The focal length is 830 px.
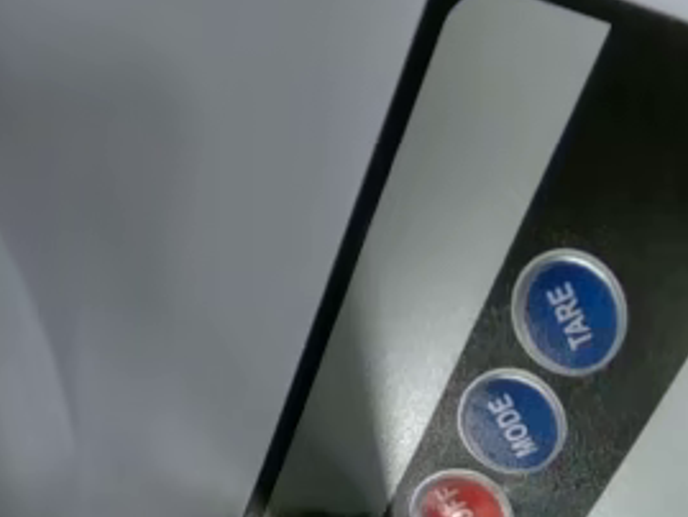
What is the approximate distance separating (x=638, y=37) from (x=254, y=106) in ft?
0.107

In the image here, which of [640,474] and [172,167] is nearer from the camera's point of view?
[172,167]

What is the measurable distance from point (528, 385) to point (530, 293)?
0.011 metres

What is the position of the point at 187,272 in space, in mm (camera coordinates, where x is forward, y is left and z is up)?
(76, 14, -1)

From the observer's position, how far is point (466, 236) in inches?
3.02

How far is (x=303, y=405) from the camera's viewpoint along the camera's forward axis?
8.4 centimetres

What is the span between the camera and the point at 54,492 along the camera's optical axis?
8.2 cm

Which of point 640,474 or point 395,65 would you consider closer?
point 395,65

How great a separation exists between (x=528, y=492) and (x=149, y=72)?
2.38 inches

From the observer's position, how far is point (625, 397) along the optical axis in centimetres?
8.7

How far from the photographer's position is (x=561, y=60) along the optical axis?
7.0 centimetres

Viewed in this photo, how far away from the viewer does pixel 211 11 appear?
0.066 metres

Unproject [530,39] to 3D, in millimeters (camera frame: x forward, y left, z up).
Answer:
(69, -15, 18)

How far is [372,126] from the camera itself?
0.234 feet

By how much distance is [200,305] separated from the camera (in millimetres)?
78

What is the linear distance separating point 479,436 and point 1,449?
47 mm

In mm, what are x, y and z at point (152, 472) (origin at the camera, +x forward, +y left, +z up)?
(86, 20, -22)

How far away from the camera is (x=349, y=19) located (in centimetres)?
6.7

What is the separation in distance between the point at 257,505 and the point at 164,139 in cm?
4.2

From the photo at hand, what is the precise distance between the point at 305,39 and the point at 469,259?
25 mm

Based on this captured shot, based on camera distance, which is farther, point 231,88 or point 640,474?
point 640,474
